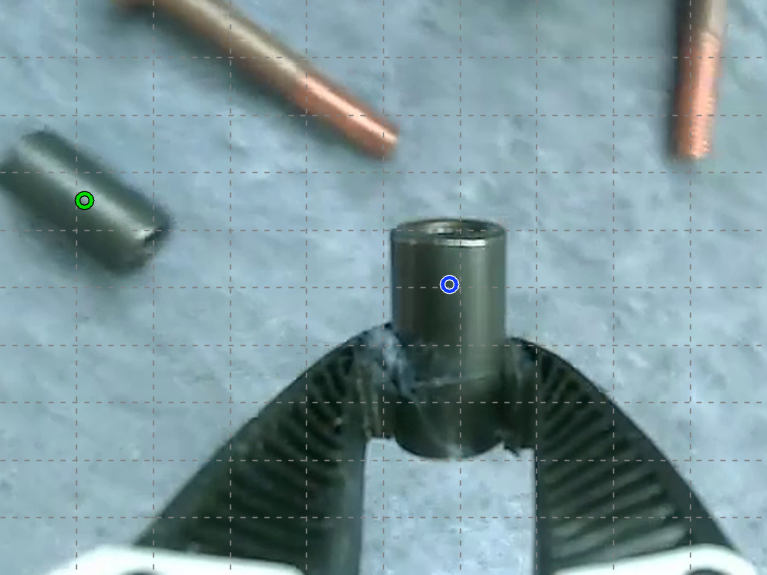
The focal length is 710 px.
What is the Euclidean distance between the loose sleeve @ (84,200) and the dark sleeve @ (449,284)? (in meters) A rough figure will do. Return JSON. {"result_m": 0.11}
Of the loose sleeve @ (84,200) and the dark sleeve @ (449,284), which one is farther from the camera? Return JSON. {"result": "loose sleeve"}
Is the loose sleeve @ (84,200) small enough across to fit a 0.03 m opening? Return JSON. {"result": true}
